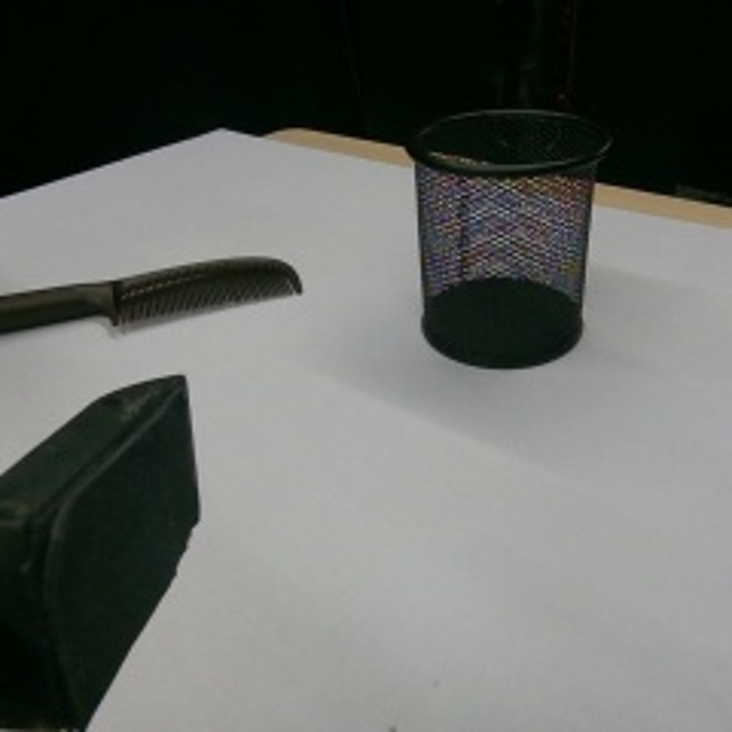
[request] Can you see whether the comb or the cup is farther from the camera?
1. the comb
2. the cup
[reply] 1.
[request] The cup: how wide?
1. 1.4 cm
2. 2.5 cm
3. 4.3 cm
4. 7.5 cm
[reply] 4.
[request] how long the cup is?
1. 59.7 cm
2. 27.5 cm
3. 12.7 cm
4. 129.3 cm
[reply] 3.
